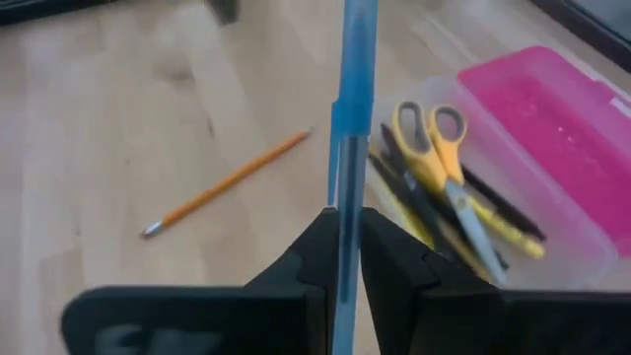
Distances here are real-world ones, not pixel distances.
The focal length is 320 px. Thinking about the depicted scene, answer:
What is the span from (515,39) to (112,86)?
513 millimetres

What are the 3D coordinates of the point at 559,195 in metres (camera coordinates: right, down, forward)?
(0.203, 0.016, 0.263)

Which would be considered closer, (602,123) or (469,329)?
(469,329)

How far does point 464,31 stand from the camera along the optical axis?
0.429 metres

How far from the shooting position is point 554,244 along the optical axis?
0.270m

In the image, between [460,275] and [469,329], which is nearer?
[469,329]

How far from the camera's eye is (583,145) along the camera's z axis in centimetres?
32.9

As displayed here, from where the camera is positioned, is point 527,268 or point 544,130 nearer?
point 527,268

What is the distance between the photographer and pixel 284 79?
38.1 centimetres

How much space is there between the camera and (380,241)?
3.26 inches

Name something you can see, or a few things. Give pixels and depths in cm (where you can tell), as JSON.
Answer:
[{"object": "blue pen", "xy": [352, 117]}, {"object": "yellow-handled scissors", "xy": [440, 162], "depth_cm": 29.4}]

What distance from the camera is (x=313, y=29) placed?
43.1 centimetres

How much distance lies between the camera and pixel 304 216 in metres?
0.290

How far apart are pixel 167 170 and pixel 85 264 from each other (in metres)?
0.105

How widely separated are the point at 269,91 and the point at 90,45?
25.6 cm

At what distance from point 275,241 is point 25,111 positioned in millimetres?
328

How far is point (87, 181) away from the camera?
1.013 feet

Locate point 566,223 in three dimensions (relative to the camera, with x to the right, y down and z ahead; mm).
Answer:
(209, 39, 264)
